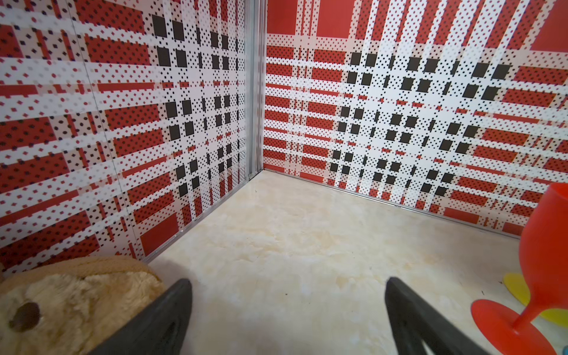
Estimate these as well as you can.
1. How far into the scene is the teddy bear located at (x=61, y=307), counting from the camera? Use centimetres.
12.0 centimeters
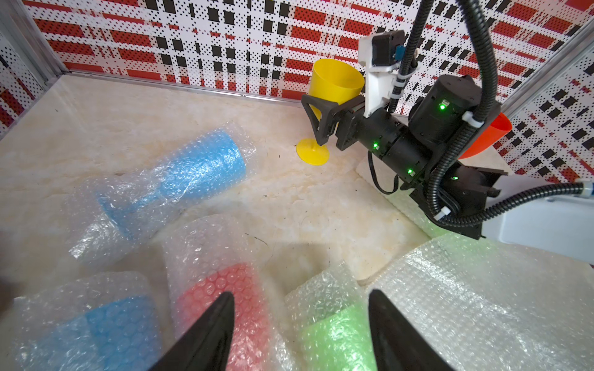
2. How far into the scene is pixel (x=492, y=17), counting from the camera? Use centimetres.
48.0 centimeters
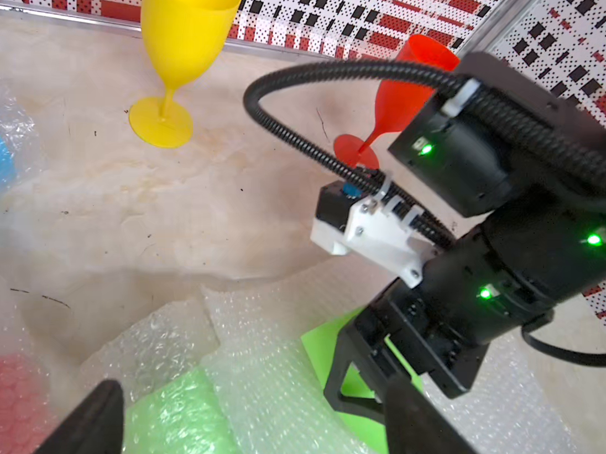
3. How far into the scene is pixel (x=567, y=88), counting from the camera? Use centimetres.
70.1 centimeters
